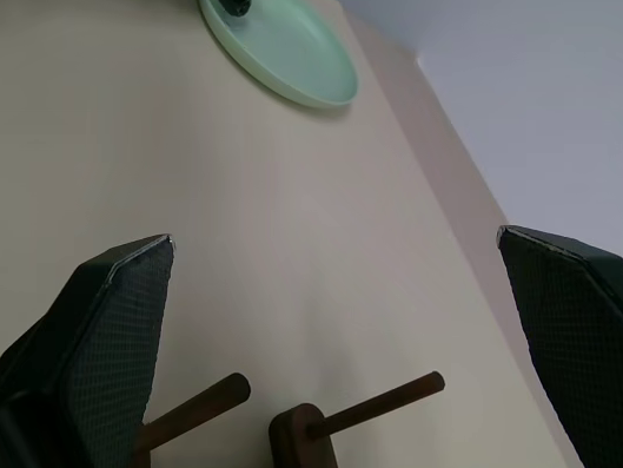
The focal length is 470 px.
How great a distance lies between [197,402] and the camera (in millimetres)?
139

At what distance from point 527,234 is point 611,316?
0.027m

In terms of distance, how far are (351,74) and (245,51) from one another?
0.180 metres

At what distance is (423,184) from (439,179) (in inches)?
2.06

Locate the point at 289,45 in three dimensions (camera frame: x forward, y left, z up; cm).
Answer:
(49.0, 2.4, 20.2)

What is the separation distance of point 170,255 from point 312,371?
19.0 centimetres

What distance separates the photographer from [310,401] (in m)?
0.261

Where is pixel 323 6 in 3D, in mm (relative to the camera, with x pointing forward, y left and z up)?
(638, -16, 319)

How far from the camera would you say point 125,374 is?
74 millimetres

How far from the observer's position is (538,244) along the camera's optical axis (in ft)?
0.284

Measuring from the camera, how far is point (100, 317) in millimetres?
66

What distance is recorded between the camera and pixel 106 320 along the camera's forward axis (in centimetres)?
6.7

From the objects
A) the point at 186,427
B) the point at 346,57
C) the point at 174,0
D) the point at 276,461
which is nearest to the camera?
the point at 186,427

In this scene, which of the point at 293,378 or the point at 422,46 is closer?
the point at 293,378

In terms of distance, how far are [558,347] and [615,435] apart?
16 mm

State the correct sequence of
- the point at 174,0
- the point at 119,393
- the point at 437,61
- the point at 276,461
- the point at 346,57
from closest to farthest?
the point at 119,393 → the point at 276,461 → the point at 174,0 → the point at 346,57 → the point at 437,61

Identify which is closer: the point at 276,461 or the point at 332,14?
the point at 276,461

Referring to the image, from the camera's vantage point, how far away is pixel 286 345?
27.1cm

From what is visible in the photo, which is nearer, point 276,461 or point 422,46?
point 276,461

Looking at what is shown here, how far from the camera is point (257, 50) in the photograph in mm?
430

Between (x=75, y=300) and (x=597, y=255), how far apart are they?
0.268 feet

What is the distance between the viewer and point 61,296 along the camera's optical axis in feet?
0.223

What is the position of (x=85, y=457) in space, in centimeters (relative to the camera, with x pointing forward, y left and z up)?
(6.3, 3.1, -3.1)
